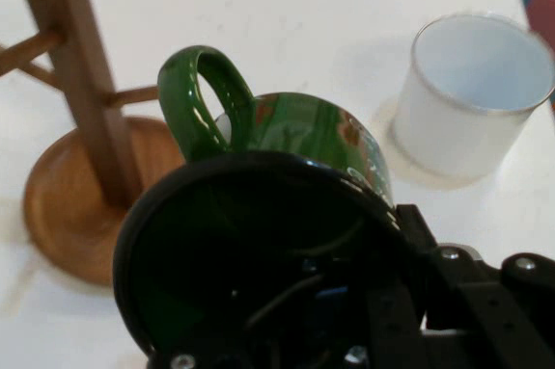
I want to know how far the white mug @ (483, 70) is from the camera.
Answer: approx. 48.6 cm
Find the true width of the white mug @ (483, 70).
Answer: approx. 10.2 cm
